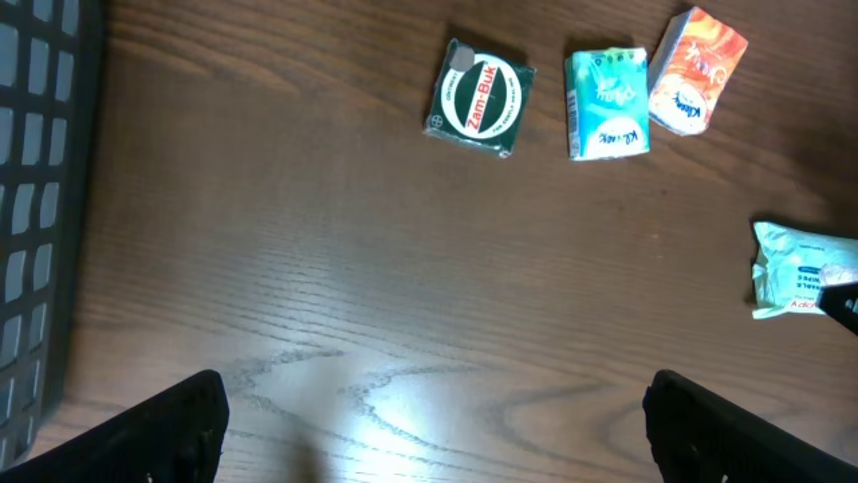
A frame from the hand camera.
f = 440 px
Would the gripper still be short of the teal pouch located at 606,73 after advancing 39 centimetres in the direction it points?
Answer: No.
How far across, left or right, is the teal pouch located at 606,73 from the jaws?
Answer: 12.1 centimetres right.
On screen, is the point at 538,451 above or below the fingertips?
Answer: Below.
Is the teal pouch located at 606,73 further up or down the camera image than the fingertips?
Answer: Up.
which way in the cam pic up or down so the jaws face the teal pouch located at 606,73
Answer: Up.
